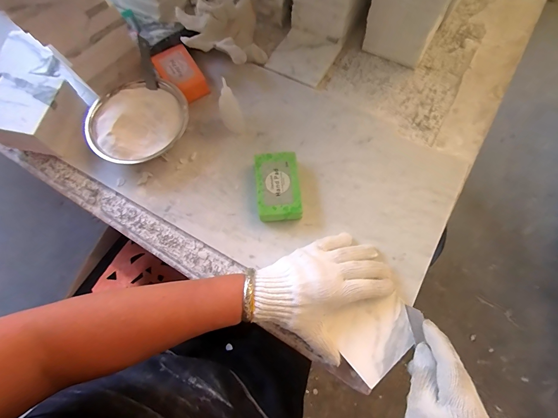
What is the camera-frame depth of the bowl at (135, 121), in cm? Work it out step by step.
Edge pixels: (84, 121), (188, 121)
Real size parallel to the image plane ≈ 16.1 cm
Size in pixels = 188 − 84 = 104 px
Focal length ≈ 290 px
Depth = focal length × real size ÷ size in pixels = 290 × 16.1 ÷ 104 = 44.9 cm
